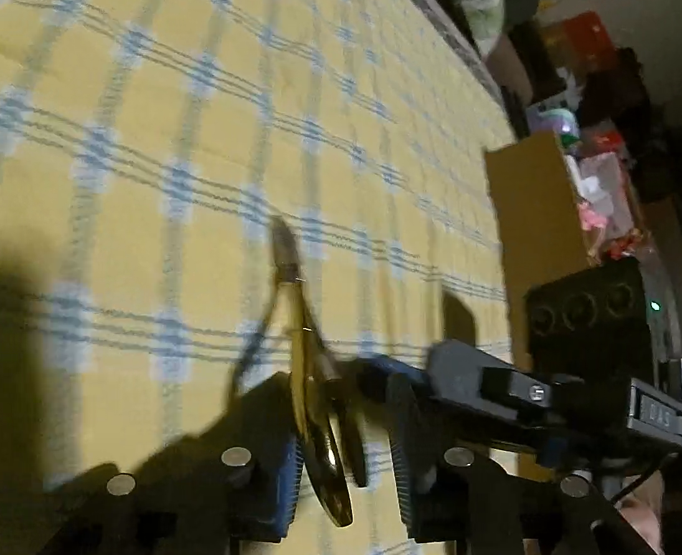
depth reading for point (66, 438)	68 mm
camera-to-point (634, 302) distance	161 mm
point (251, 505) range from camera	61 mm
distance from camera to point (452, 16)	885 mm
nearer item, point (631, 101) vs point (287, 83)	point (287, 83)
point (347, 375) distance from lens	147 mm
